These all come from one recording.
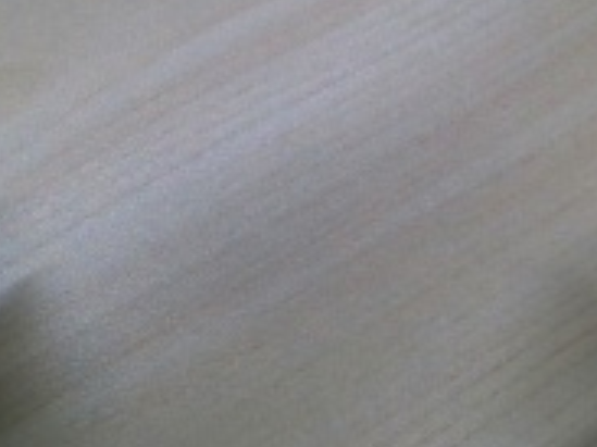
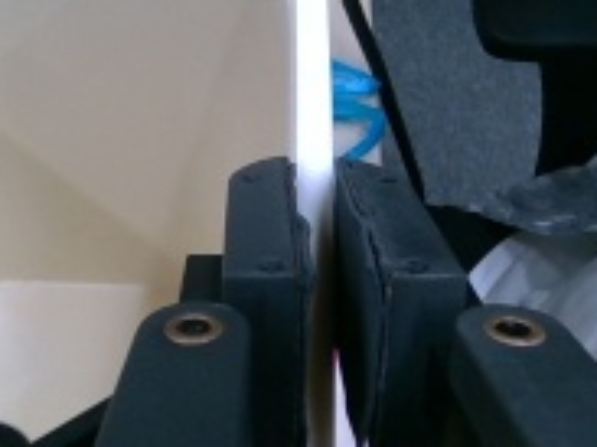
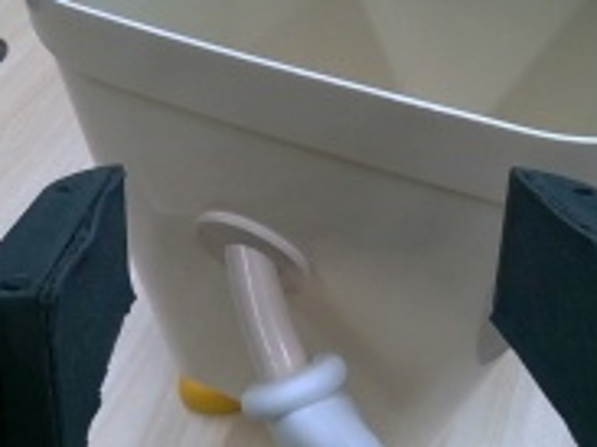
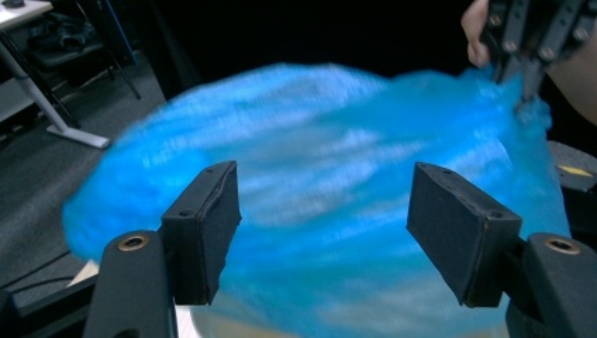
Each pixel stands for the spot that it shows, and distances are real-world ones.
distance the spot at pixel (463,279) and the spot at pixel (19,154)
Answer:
about 95.6 in
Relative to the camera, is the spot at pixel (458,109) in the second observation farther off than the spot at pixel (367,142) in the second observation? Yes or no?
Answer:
yes
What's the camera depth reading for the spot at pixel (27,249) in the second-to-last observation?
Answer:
about 3.1 in
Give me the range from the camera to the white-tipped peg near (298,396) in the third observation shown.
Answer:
about 7.0 in
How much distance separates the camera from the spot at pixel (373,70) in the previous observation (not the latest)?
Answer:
about 13.1 in
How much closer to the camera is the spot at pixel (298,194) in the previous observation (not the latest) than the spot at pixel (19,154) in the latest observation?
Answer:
64.0 in
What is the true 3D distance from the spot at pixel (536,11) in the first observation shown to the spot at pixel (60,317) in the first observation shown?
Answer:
about 3.7 in
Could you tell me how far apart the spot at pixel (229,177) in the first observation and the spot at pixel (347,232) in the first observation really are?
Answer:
about 0.8 in
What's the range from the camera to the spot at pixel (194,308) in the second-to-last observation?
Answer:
about 10.1 in
